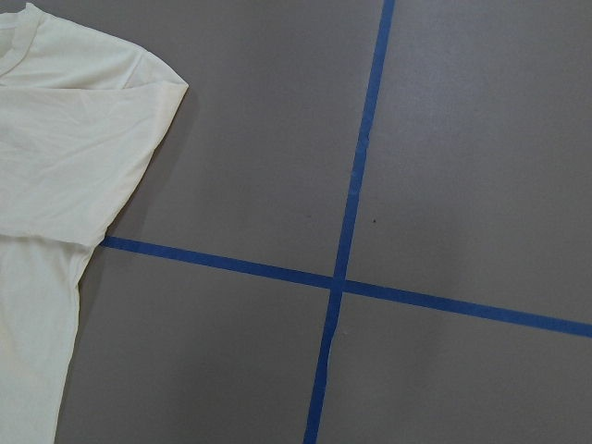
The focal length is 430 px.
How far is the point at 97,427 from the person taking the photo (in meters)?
0.34

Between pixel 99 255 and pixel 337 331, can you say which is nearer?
pixel 337 331

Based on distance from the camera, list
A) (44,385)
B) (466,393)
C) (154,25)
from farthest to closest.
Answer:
(154,25), (44,385), (466,393)

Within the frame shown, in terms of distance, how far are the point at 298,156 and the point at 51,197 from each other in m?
0.22

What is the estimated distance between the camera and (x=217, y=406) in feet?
1.12

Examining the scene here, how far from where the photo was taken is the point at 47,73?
40.4 cm

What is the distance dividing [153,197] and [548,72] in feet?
1.18

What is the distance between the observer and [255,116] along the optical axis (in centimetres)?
38.1

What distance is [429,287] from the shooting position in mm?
344

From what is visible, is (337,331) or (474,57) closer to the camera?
(337,331)

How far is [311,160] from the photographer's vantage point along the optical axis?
1.213ft

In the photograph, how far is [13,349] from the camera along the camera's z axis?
0.36 meters

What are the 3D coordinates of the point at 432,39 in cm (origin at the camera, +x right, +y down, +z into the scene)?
(12.0, -16.1, 38.0)

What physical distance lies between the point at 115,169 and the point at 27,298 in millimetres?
133

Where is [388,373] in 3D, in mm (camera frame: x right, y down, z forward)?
(72, 120, 335)

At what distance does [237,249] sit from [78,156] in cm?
17.1

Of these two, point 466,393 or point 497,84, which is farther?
point 497,84

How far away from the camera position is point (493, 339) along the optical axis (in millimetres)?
334

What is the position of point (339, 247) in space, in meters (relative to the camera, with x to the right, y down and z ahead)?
(0.035, 0.022, 0.355)

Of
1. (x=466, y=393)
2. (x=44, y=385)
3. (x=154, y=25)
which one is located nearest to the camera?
(x=466, y=393)

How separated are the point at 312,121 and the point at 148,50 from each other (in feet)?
0.56

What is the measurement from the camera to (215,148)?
1.242 feet

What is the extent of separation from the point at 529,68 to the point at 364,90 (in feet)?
0.47
